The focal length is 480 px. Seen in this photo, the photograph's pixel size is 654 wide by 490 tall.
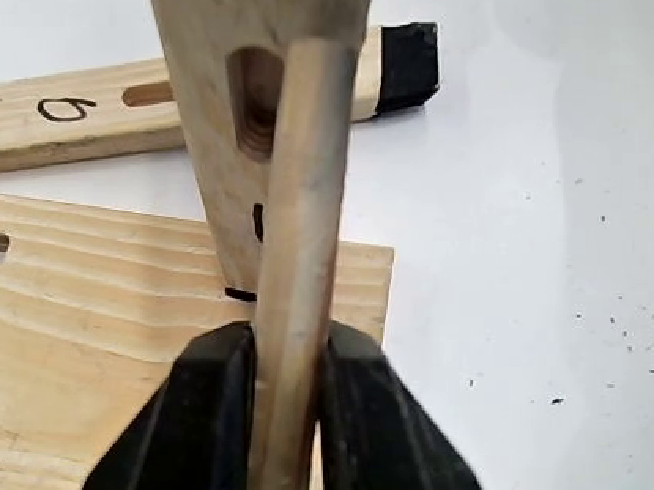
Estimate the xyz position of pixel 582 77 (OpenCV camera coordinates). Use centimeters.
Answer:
(11.7, -7.7, 24.7)

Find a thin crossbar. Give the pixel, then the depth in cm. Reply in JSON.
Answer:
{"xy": [297, 191], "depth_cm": 8.2}

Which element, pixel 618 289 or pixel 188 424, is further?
pixel 618 289

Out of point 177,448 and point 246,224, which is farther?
point 246,224

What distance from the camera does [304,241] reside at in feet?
0.269

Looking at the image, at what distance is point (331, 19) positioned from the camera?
7.9cm

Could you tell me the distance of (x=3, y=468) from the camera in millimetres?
166

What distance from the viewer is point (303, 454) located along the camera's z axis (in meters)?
0.081

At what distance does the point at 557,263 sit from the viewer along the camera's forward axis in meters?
0.226

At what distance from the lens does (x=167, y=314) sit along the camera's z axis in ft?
0.582

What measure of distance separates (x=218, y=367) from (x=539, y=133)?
0.700ft

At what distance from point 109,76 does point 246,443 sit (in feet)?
0.636

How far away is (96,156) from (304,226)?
0.572 ft

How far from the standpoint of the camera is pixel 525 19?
0.250m

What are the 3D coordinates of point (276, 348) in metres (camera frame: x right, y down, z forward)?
(-0.009, 0.018, 0.080)

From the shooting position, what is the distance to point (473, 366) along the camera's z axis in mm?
213

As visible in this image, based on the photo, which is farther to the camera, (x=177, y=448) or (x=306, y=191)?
(x=306, y=191)

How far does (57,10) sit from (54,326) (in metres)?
0.159
